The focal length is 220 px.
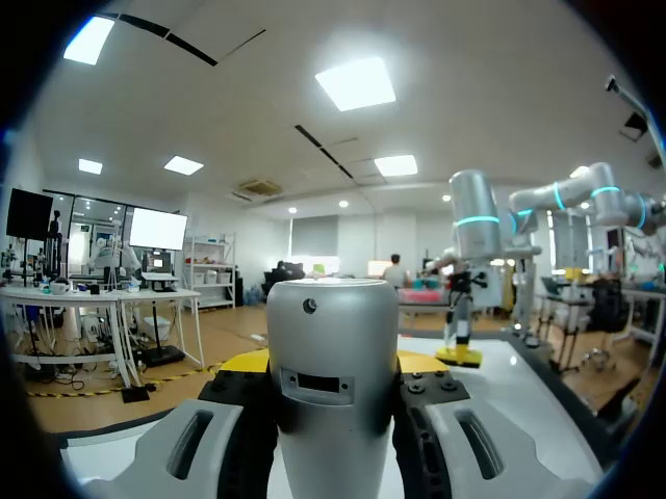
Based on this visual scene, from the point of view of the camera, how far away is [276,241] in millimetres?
6161

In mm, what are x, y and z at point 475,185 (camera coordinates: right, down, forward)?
(279, -146, 370)

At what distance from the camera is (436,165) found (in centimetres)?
305.4

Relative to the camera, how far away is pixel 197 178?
338.1 centimetres

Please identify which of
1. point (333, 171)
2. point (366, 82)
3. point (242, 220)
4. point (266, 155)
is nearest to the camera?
point (366, 82)

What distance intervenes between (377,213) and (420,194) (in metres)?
1.430

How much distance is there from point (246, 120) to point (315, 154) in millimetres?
1207

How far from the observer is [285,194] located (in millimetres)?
4715

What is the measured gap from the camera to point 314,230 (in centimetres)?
579.8

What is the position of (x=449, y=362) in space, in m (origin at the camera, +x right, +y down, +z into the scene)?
(0.233, 0.221, 0.384)

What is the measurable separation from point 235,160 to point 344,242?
3.354 meters

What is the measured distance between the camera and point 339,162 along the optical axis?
3239 millimetres

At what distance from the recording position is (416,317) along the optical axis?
3826mm

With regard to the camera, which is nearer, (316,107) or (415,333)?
(415,333)

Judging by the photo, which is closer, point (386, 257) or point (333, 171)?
point (333, 171)

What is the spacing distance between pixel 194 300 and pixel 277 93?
210.3cm

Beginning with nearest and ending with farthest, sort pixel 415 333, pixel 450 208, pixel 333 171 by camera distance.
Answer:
1. pixel 415 333
2. pixel 333 171
3. pixel 450 208

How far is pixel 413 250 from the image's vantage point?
507.3 centimetres

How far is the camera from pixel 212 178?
11.453 feet

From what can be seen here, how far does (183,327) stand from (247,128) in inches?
116.37

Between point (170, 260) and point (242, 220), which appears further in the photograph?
point (242, 220)

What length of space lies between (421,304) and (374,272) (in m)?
3.517

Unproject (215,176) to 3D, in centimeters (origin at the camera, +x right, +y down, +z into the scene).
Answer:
(-225.4, -149.6, 343.1)
